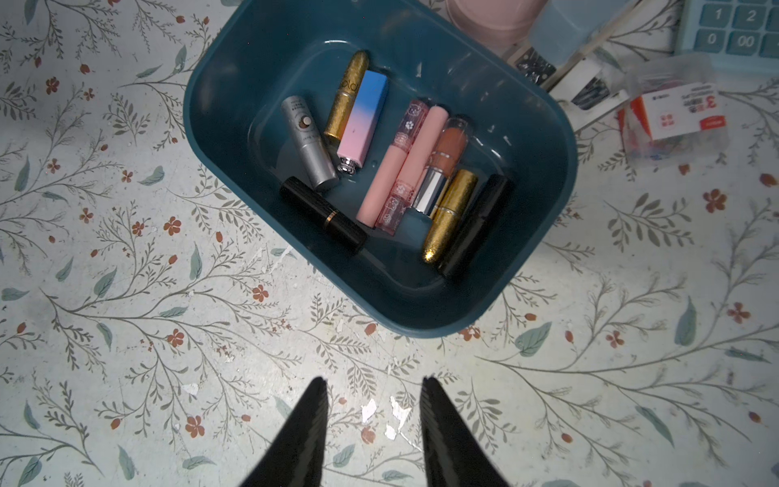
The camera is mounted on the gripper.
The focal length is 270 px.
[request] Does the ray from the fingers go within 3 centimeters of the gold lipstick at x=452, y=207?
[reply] No.
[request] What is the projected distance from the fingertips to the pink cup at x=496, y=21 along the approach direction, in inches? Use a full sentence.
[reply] The forward offset of the pink cup at x=496, y=21 from the gripper's fingertips along the tool axis is 7.9 inches.
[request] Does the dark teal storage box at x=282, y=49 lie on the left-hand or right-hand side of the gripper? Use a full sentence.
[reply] Relative to the gripper, the dark teal storage box at x=282, y=49 is on the left.
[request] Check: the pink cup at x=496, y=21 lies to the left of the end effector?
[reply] No.
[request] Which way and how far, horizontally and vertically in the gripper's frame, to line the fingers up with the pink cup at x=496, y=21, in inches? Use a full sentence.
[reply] It's 3.6 inches to the right and 5.3 inches up in the gripper's frame.
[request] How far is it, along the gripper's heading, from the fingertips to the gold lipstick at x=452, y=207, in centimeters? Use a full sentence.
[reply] To be level with the gold lipstick at x=452, y=207, the gripper must still advance 13.7 centimeters.
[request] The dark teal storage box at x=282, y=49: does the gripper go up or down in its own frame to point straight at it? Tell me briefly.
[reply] Shift up.
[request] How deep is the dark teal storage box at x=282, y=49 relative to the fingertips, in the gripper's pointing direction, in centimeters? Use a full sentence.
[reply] Only counting the approach direction, the dark teal storage box at x=282, y=49 is forward of the fingertip plane by 20.6 centimeters.
